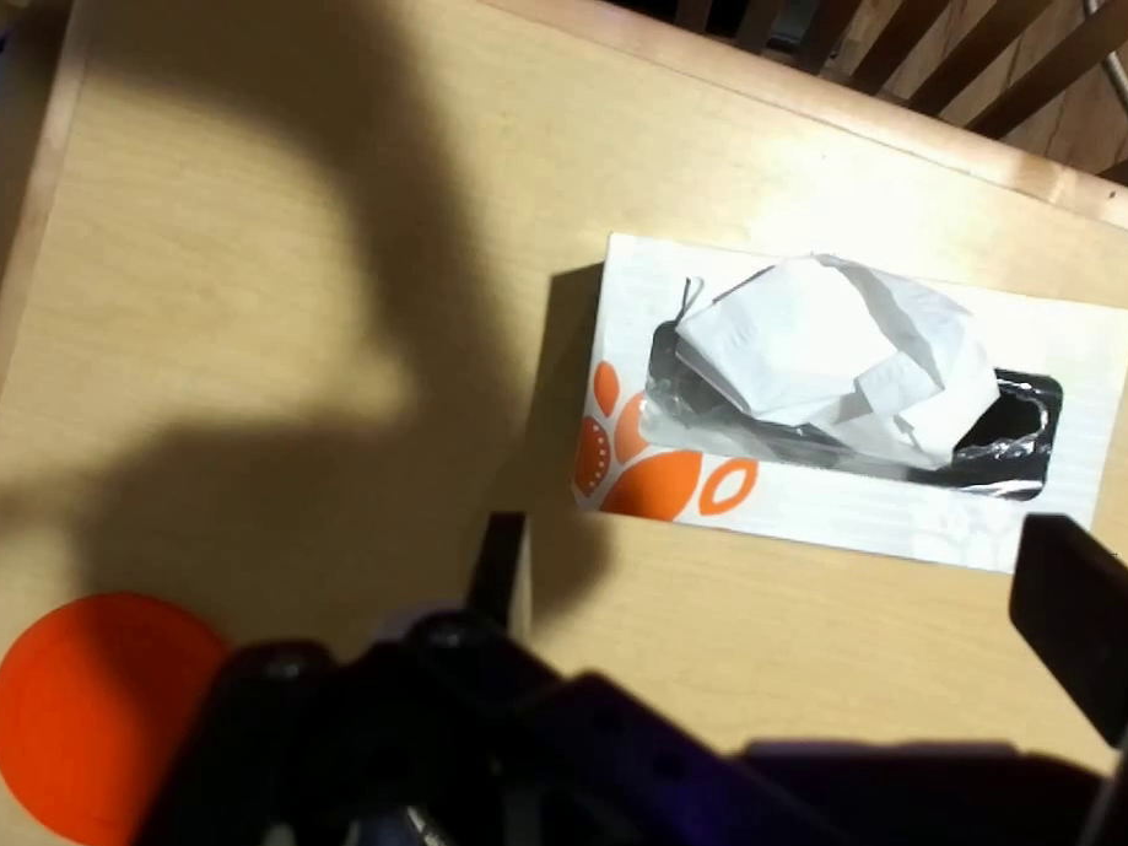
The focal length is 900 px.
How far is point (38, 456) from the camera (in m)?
0.520
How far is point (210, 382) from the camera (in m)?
0.511
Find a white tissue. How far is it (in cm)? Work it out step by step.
Pixel: (831, 345)
Opposite edges: (815, 427), (867, 268)
Size in the image = √((867 − 815)² + (427 − 268)²) = 167 px
Real size ≈ 6.5 cm
Depth = focal length × real size / size in the image = 900 × 6.5 / 167 = 35.0 cm
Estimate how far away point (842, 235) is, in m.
0.495
